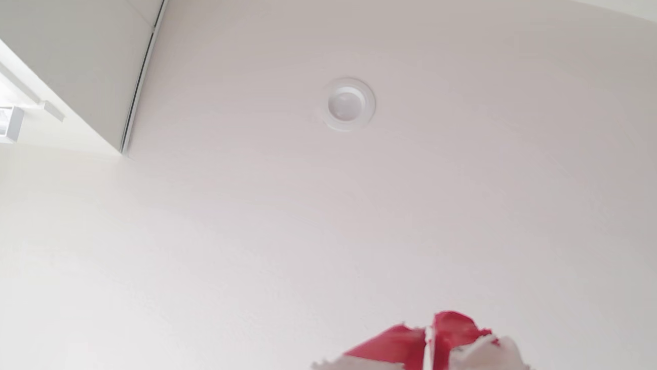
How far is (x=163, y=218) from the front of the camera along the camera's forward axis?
4.277 feet

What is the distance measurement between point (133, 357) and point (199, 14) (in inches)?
31.14

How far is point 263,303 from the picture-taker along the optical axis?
4.107ft

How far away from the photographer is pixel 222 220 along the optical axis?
1.291 metres

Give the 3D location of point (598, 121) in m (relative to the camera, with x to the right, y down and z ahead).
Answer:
(0.589, -0.144, 1.264)

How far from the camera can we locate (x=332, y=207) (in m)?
1.275

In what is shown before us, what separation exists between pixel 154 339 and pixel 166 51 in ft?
2.130

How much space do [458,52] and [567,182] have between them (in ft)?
1.198

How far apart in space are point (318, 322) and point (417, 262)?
0.759 feet

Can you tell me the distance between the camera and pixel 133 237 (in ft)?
4.272

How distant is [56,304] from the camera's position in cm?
129.3

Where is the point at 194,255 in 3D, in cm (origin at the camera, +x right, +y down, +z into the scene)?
(-28.3, 14.6, 128.3)

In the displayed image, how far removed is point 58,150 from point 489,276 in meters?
1.024

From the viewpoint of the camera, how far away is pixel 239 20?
1.375m

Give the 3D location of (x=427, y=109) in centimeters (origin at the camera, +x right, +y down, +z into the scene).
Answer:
(20.6, -15.9, 129.8)

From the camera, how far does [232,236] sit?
1282 mm

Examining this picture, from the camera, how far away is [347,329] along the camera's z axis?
48.32 inches

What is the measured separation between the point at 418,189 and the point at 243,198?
359 millimetres
